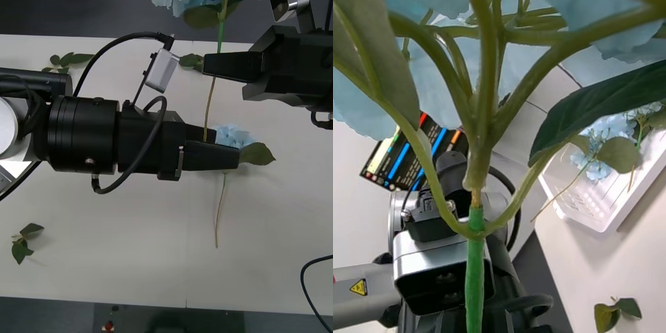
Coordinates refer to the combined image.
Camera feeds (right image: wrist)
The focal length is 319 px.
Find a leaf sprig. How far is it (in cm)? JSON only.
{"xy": [614, 313], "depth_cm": 56.2}
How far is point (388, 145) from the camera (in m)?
1.997
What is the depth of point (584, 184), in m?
0.849
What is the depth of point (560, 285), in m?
0.762
